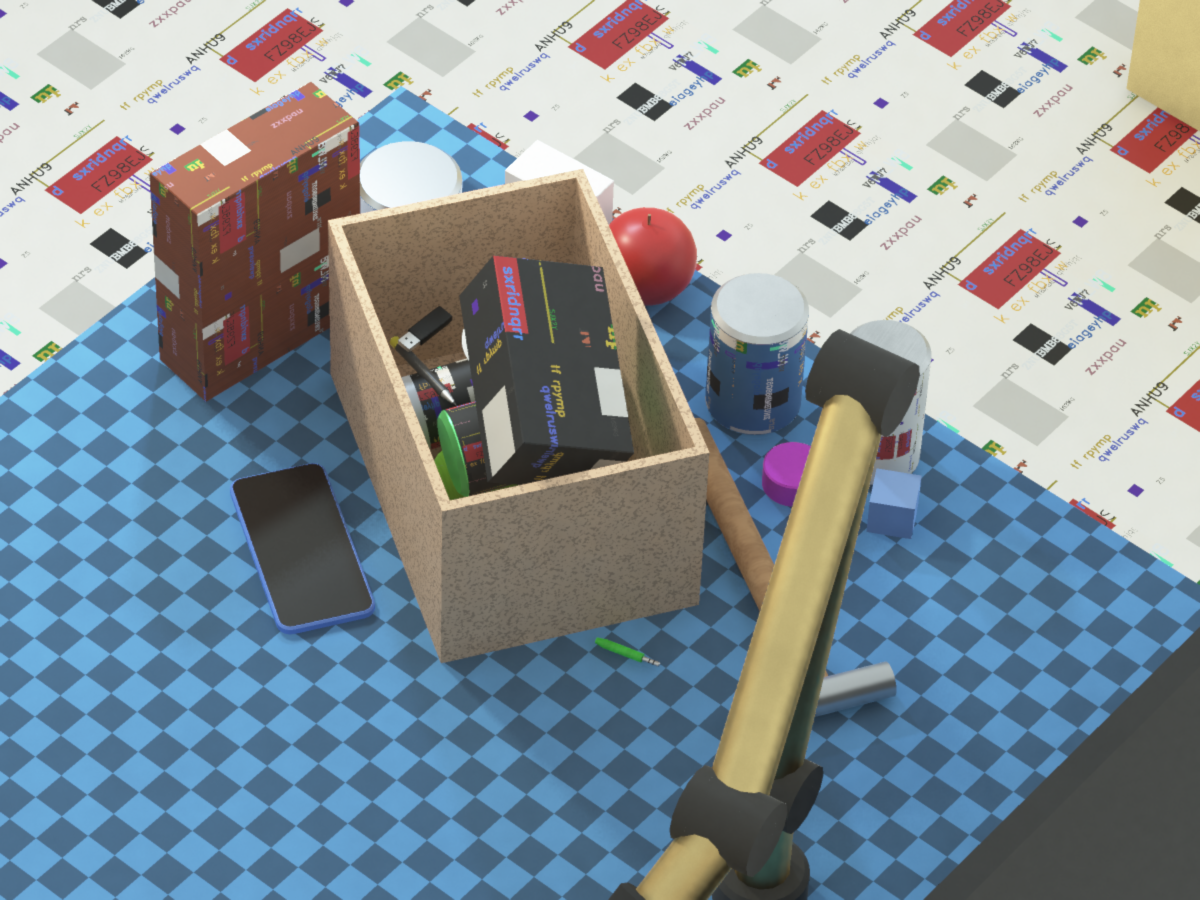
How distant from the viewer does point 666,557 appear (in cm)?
358.9

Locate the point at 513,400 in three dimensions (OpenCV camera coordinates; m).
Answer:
(-0.062, -0.035, 3.502)

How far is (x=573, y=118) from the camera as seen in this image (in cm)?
521.3

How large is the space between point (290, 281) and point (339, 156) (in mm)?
114

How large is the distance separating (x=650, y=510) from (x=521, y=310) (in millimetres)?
172

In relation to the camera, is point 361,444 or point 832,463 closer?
point 832,463

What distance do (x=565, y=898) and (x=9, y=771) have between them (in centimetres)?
41.3

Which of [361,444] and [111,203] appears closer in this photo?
[361,444]

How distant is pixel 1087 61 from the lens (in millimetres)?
5295

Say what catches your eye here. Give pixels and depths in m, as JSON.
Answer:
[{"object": "pen", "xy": [422, 370], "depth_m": 3.671}, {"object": "box", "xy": [251, 238], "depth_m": 3.675}]

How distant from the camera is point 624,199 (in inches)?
202.14

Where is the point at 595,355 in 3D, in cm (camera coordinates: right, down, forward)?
(-0.3, -6.8, 354.9)

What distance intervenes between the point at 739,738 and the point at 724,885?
35.8 centimetres

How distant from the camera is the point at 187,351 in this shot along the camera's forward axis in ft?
12.281

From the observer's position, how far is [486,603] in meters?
3.563

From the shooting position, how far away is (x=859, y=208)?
5136mm

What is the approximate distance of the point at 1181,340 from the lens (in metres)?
5.022
